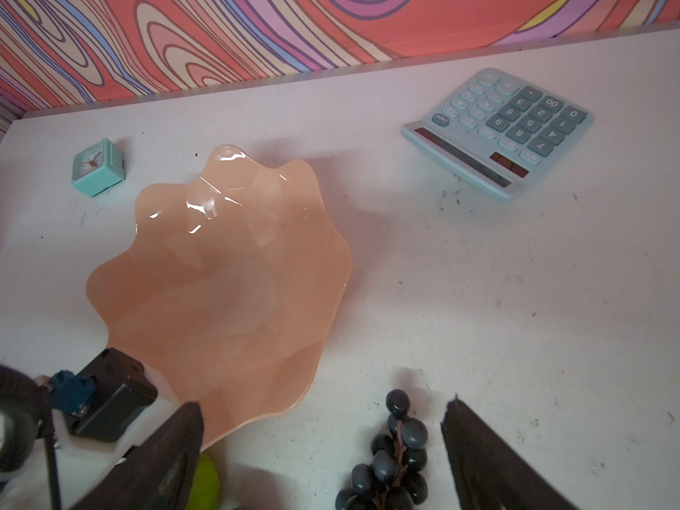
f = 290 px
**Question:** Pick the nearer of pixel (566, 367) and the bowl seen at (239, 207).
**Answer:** pixel (566, 367)

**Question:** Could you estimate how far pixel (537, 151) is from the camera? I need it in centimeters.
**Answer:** 26.6cm

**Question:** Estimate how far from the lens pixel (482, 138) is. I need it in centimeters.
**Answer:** 28.1cm

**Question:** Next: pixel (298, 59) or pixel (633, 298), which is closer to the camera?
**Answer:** pixel (633, 298)

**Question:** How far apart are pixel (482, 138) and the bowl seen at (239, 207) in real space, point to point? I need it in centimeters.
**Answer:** 25.3cm

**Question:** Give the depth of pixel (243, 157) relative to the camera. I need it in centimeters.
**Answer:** 28.7cm

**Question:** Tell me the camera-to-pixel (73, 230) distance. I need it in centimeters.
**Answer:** 38.6cm

